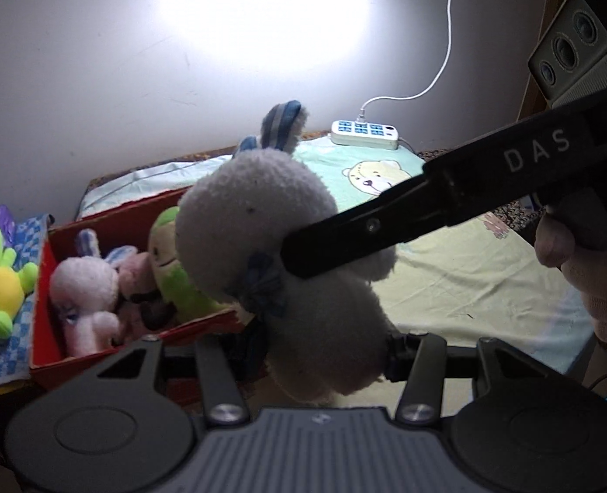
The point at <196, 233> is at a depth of 0.136 m.
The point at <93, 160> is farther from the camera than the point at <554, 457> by 0.600 m.
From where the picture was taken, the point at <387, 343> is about 0.121 m away.
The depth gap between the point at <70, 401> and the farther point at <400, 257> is 0.420 m.
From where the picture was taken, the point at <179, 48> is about 0.586 m away.
